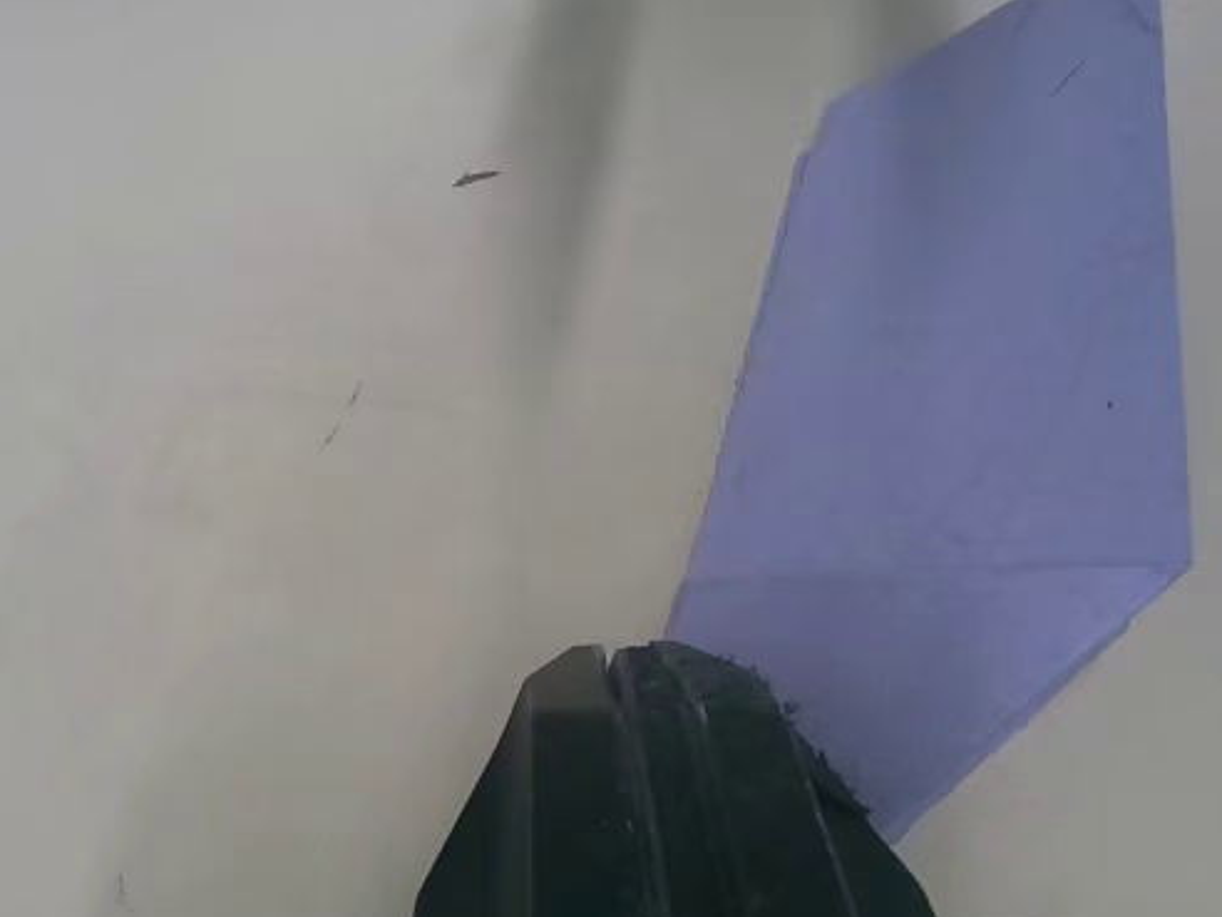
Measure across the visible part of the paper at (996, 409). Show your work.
Physical size ~ 4.7 cm
Edges: (751, 341), (1186, 463)
Size in the image = sqrt((1186 - 751)**2 + (463 - 341)**2) = 452 px
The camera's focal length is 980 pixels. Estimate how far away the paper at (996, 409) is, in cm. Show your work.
Depth = focal length * physical size / size in the image = 980 * 4.7 / 452 = 10.2 cm
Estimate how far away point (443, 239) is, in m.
0.14
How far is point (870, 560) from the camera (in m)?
0.10
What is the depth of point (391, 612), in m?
0.11
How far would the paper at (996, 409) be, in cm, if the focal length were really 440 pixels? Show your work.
Depth = focal length * physical size / size in the image = 440 * 4.7 / 452 = 4.6 cm
